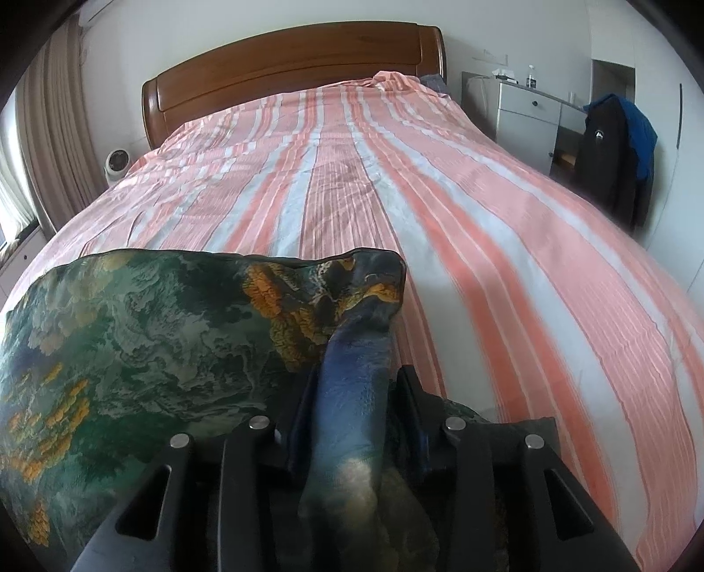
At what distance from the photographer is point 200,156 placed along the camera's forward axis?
24.50 inches

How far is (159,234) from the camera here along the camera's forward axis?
261mm

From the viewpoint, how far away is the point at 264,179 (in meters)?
0.339

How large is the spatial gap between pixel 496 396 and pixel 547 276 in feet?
0.338

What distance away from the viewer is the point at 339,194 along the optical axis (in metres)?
0.268

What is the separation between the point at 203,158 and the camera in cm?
59.3

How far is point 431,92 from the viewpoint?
100.3cm

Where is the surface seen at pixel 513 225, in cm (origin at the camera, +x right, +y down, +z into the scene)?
(14.1, -7.1, 20.2)

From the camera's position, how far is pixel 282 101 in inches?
37.96

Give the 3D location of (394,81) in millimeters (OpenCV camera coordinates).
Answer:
(199, -1159, 1027)

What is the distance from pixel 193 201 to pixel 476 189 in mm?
375

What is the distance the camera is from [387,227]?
0.211m

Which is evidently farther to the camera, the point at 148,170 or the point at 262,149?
the point at 148,170

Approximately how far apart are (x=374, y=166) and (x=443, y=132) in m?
0.357

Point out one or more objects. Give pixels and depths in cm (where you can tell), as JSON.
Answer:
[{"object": "white cabinet", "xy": [528, 119], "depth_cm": 96.0}, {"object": "dark jacket", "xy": [616, 163]}]

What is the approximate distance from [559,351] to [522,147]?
5.071 feet

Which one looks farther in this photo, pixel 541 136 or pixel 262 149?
pixel 541 136

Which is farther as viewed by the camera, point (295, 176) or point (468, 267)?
point (295, 176)
